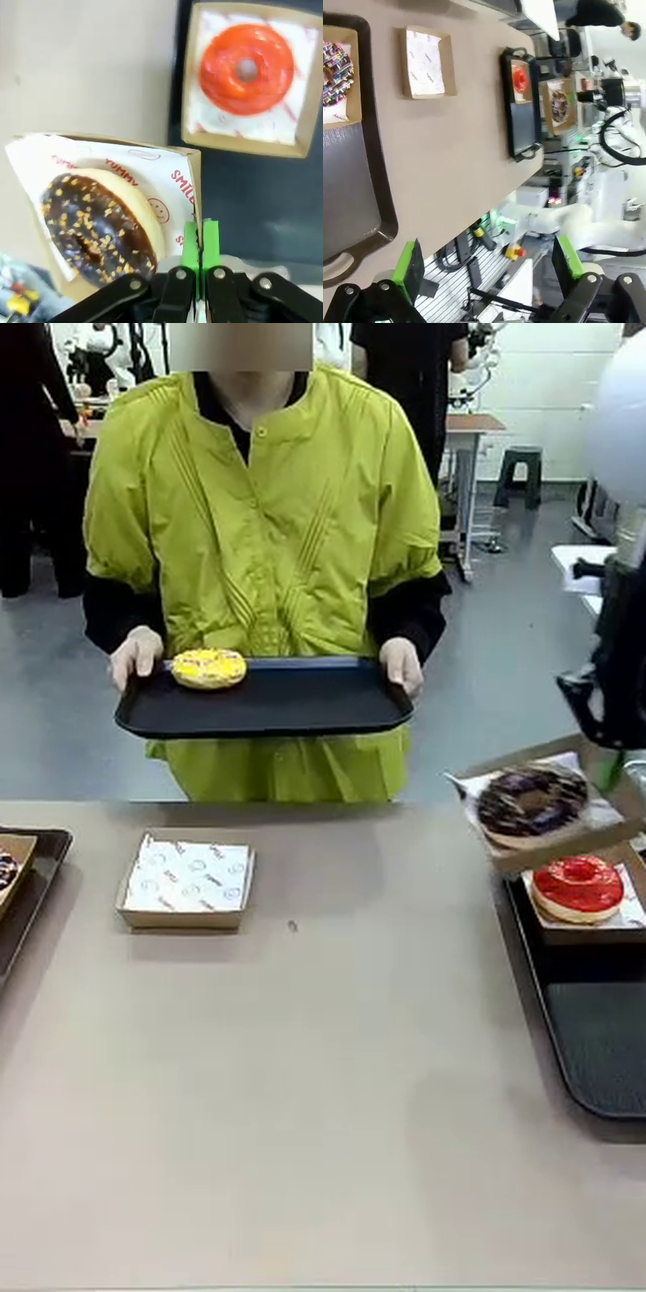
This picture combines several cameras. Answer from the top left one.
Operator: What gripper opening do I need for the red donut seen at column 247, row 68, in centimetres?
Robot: approx. 9.0 cm
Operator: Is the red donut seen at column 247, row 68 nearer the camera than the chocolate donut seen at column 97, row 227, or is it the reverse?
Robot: the chocolate donut
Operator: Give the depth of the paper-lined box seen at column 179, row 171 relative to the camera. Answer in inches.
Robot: approx. 5.6 in
